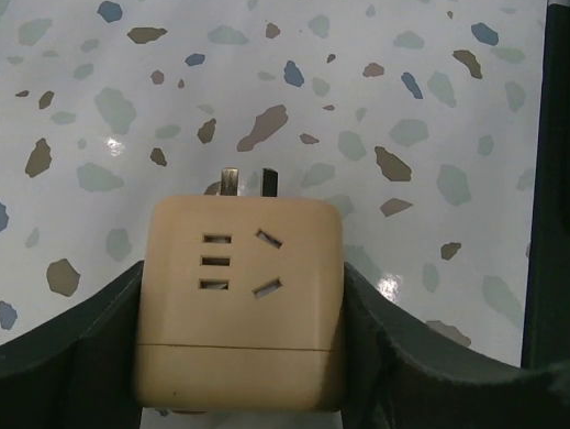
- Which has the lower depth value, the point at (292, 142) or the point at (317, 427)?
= point at (317, 427)
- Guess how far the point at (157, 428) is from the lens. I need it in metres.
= 0.152
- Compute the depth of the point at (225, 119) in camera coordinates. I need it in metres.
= 0.197
